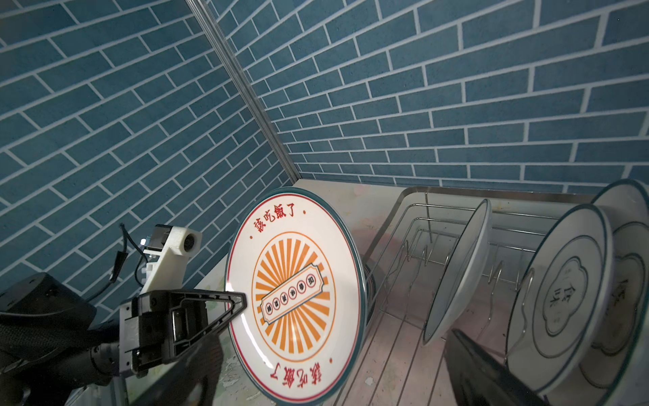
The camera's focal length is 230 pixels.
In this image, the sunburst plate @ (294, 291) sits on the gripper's left.
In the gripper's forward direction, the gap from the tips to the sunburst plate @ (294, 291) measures 4.1 in.
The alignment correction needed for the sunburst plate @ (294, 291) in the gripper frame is 1.2 in to the left and 3.0 in down.
